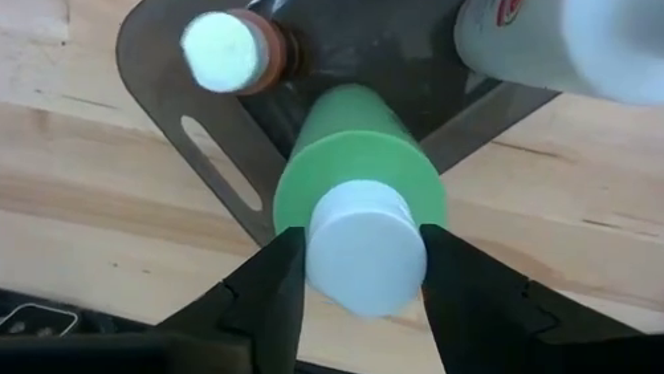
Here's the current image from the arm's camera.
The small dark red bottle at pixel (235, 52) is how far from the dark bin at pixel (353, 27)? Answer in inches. 5
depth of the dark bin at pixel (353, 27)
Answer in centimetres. 24
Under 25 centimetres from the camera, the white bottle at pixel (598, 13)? Yep
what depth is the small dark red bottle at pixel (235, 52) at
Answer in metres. 0.14
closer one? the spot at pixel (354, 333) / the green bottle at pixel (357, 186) green bottle at pixel (357, 186)
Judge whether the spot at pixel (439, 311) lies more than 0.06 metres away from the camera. Yep
